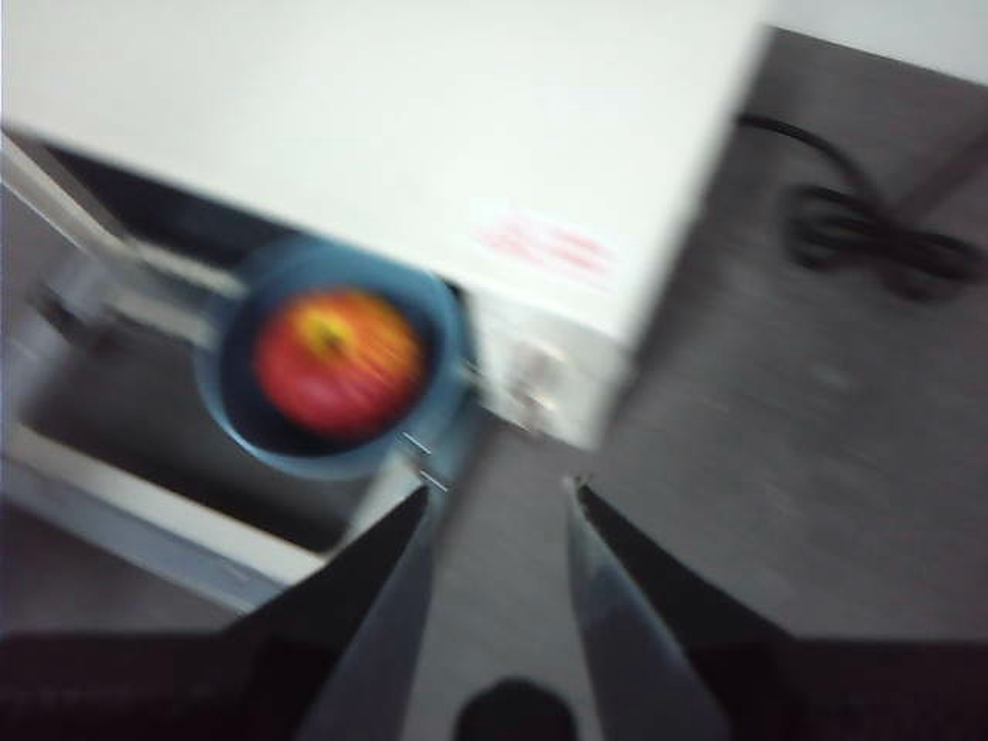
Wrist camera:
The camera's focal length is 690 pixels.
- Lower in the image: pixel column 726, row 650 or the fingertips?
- Pixel column 726, row 650 is lower in the image.
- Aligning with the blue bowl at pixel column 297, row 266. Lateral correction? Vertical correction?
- Move 9.5 centimetres left and 0.0 centimetres up.
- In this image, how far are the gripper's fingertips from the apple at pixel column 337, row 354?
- My estimate: 18.8 centimetres.
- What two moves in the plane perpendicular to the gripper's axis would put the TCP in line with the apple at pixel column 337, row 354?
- It's 7.3 centimetres left and 3.2 centimetres down in the gripper's frame.
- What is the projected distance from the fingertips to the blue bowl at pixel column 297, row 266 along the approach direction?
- The blue bowl at pixel column 297, row 266: 20.0 centimetres.
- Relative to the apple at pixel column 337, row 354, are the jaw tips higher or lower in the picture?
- The jaw tips are lower in the picture.
